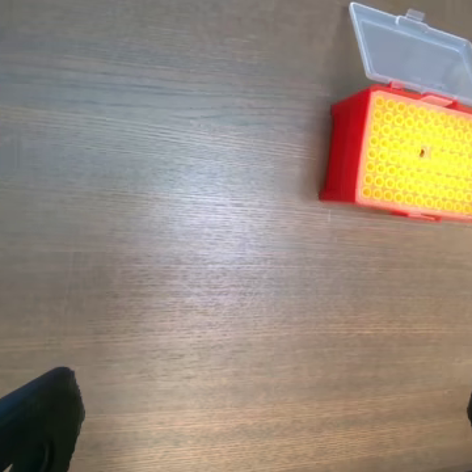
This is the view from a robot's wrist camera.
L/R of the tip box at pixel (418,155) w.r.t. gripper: Right
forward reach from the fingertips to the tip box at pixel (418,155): 256 mm
